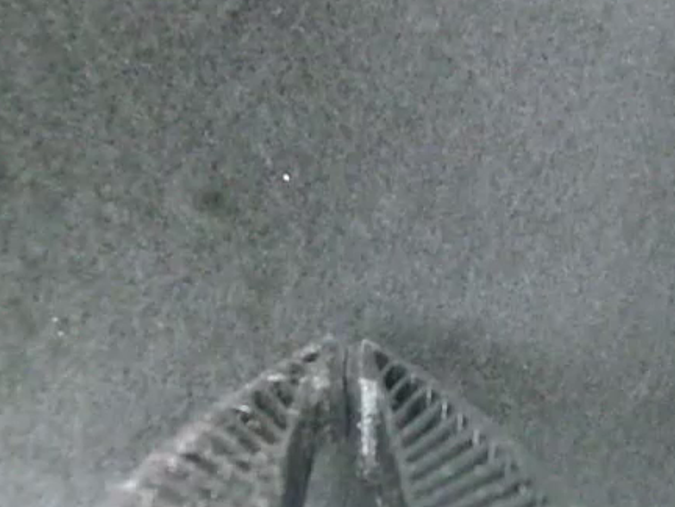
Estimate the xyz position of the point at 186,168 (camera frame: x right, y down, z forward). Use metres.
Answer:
(-0.028, -0.016, 0.137)

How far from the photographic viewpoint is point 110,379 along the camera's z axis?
13.4 centimetres

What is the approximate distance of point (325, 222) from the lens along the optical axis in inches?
5.42

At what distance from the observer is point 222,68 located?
138 millimetres

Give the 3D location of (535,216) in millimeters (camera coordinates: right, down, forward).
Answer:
(40, -7, 141)

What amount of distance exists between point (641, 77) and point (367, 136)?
2.31 inches

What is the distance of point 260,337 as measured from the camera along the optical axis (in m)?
0.136

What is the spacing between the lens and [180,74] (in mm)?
138

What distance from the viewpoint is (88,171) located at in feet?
0.445

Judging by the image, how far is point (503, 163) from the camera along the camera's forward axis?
0.141 m

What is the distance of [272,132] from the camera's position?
0.138 m

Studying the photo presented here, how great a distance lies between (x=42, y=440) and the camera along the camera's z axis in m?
0.132

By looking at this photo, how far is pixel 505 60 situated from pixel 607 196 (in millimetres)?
35

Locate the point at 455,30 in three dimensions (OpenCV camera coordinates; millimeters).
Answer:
(24, -45, 142)

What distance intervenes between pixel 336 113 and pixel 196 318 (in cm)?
4.8

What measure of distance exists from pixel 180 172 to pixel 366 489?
68 mm

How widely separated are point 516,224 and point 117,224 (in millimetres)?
77

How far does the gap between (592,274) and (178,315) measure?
0.082 meters
